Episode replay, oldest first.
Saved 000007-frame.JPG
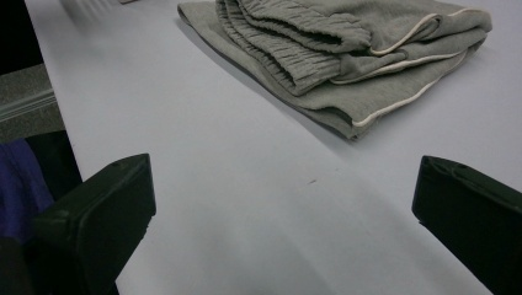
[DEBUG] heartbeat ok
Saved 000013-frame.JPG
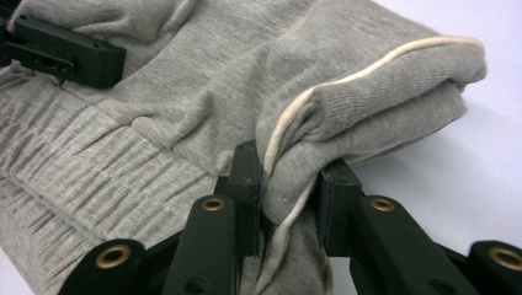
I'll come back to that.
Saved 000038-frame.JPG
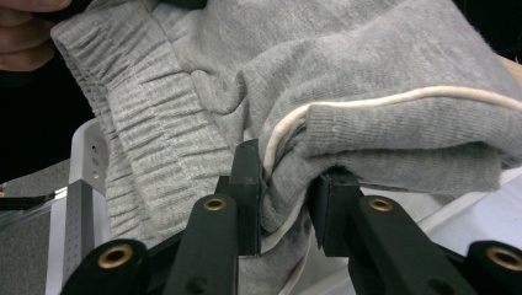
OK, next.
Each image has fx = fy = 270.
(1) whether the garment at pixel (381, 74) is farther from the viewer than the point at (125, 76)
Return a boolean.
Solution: false
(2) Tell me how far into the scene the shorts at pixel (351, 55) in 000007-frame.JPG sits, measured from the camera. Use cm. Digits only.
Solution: 19.4
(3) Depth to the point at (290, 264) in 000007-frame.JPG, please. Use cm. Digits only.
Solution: 13.7
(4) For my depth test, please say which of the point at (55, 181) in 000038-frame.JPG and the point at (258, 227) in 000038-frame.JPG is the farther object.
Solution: point at (55, 181) in 000038-frame.JPG
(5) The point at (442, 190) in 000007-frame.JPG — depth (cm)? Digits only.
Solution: 7.7
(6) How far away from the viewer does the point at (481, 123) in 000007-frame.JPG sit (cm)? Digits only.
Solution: 19.3
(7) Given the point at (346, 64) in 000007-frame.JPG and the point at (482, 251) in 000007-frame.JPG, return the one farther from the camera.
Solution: point at (346, 64) in 000007-frame.JPG
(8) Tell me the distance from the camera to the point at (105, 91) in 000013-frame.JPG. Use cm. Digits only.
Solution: 14.5
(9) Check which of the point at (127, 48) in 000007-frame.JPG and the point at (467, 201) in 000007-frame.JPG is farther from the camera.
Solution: point at (127, 48) in 000007-frame.JPG
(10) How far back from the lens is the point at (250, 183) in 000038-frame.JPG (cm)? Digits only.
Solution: 7.2
